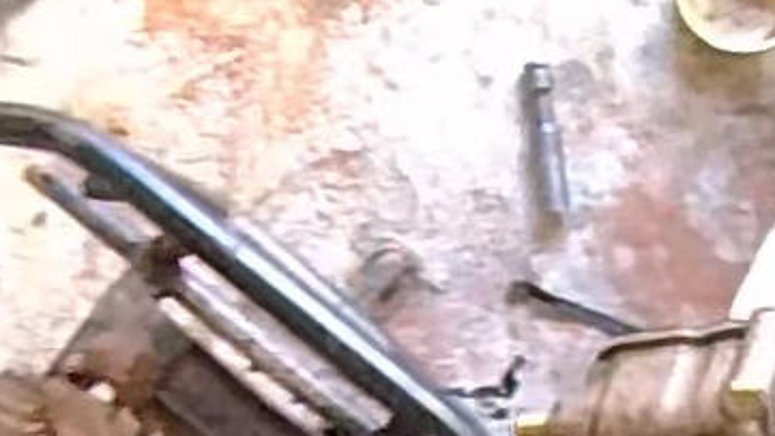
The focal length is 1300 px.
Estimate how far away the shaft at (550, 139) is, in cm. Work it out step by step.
Opposite edges: (535, 63), (558, 214)
Real size ≈ 12.7 cm
Apparent size = √((558 - 535)² + (214 - 63)²) = 153 px
Depth = focal length · real size / apparent size = 1300 · 12.7 / 153 = 107.9 cm
